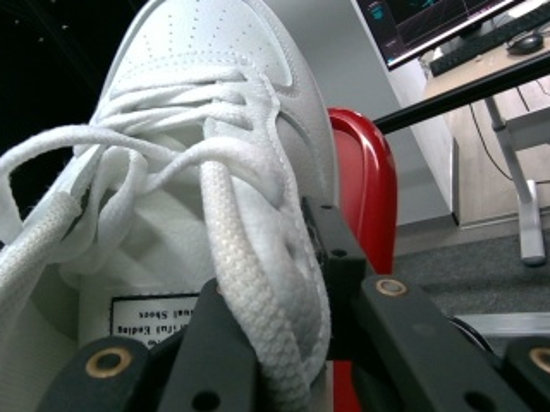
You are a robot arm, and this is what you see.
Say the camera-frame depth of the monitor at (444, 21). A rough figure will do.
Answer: About 1.35 metres
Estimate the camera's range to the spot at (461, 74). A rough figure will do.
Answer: About 1.18 metres
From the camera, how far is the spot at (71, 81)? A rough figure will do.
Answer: About 1.32 metres
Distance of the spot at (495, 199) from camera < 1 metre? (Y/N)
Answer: N
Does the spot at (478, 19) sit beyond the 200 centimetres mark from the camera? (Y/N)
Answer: N
